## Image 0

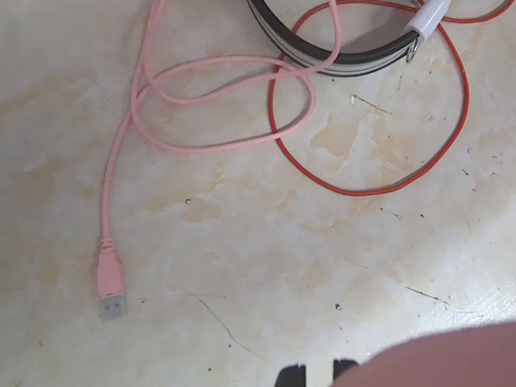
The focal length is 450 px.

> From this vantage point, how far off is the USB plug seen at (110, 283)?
313 mm.
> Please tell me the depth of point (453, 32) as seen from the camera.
355 mm.
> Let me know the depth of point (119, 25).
343 mm.
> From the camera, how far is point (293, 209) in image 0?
329 mm.
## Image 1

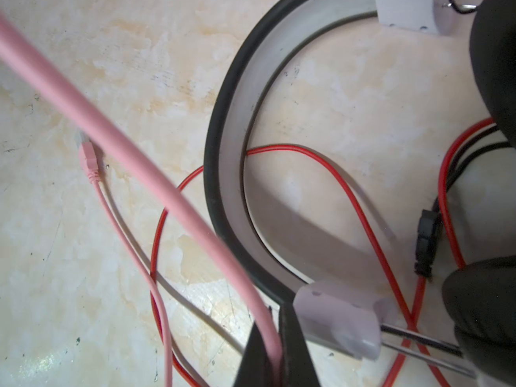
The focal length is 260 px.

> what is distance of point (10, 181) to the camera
284 mm.
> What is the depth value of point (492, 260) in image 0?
329 mm.
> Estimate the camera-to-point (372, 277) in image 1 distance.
143 mm.
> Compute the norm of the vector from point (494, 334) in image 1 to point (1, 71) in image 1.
485 mm.
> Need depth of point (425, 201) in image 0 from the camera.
333 mm.
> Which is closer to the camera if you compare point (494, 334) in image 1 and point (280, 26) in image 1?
Point (494, 334) in image 1.
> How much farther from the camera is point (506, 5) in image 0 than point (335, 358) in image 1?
215 mm.
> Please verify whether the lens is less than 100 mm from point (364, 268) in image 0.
Nope.
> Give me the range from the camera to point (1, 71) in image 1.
328 mm.
